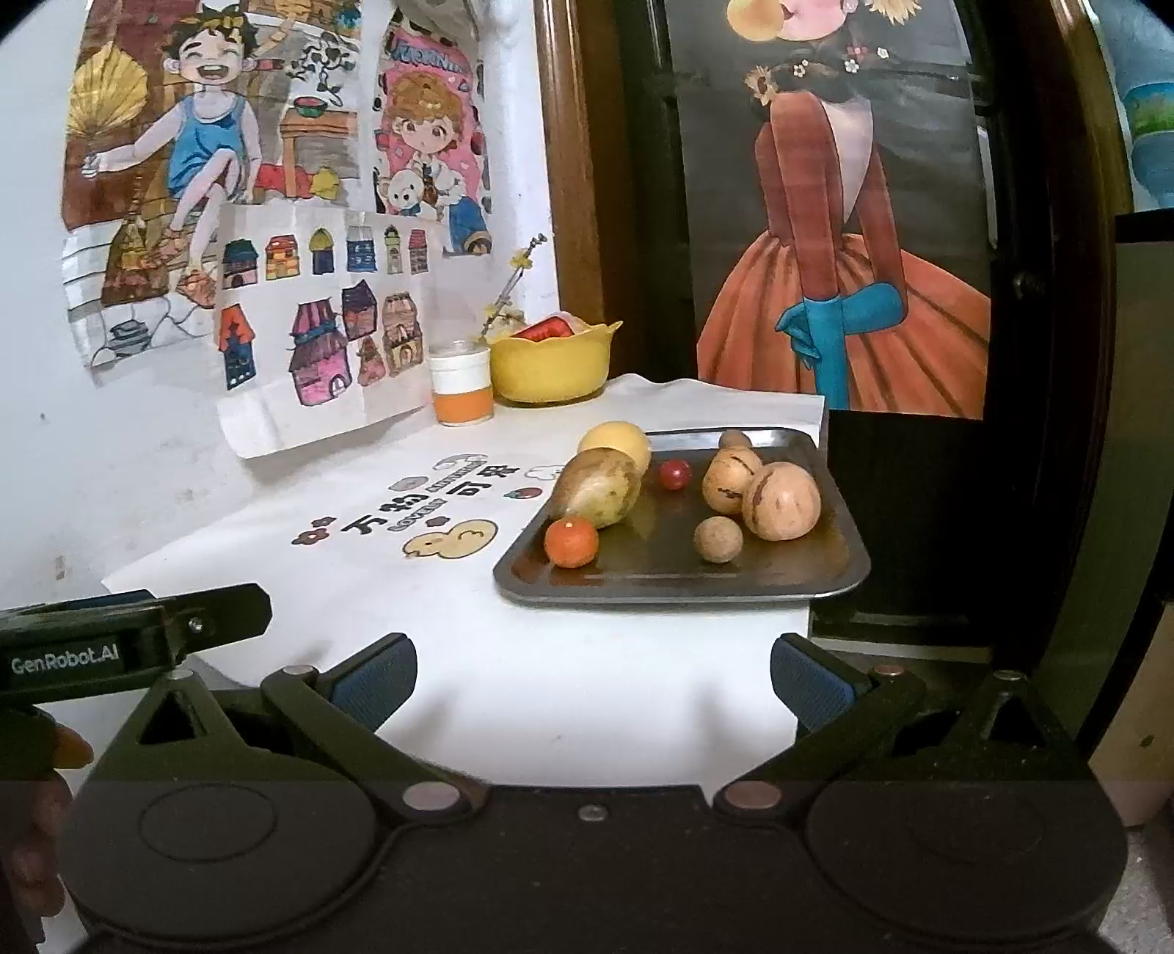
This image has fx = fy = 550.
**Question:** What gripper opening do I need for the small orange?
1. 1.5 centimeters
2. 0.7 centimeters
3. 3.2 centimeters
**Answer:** 3. 3.2 centimeters

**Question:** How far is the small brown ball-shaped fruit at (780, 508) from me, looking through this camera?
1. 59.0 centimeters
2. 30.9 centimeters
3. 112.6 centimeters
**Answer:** 2. 30.9 centimeters

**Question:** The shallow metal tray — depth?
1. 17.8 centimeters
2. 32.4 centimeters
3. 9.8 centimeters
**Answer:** 2. 32.4 centimeters

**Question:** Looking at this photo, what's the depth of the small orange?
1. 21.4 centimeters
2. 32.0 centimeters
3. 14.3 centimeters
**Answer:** 2. 32.0 centimeters

